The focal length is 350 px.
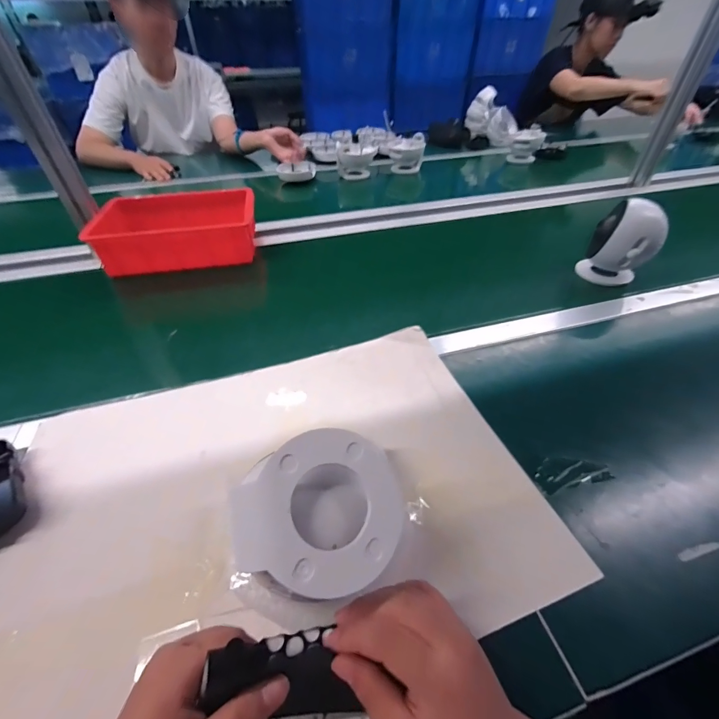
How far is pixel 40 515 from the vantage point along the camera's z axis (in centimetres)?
32.9

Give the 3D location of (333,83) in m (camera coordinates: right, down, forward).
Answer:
(-0.148, -1.561, 1.984)

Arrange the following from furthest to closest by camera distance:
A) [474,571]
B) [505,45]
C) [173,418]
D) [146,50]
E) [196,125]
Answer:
[505,45] > [196,125] > [146,50] > [173,418] > [474,571]

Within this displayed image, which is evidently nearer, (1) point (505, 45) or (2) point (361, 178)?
(2) point (361, 178)

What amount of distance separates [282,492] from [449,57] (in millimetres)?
2695

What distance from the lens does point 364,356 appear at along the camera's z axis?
1.634 feet

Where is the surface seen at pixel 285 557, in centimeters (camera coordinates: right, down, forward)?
(-4.1, 11.0, 19.5)

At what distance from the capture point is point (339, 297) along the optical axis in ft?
3.088

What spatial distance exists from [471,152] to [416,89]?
1.293 metres

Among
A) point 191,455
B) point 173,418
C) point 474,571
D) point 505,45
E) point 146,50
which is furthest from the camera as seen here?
point 505,45

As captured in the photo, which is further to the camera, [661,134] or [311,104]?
[311,104]

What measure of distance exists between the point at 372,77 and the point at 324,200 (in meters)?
1.300

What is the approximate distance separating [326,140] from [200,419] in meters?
1.271

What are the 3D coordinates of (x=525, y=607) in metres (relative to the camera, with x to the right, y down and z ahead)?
(0.132, 0.197, 0.279)

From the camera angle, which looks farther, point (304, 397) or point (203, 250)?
point (203, 250)

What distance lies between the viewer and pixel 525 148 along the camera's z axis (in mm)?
1157

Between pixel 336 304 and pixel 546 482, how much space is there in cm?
70.6

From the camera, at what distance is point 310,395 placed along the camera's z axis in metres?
0.448

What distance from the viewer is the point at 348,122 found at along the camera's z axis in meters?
2.083

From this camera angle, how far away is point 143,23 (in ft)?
3.524

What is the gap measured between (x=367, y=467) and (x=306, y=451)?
0.136ft

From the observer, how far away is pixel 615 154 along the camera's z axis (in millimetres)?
1423

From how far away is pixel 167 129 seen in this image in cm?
127.5
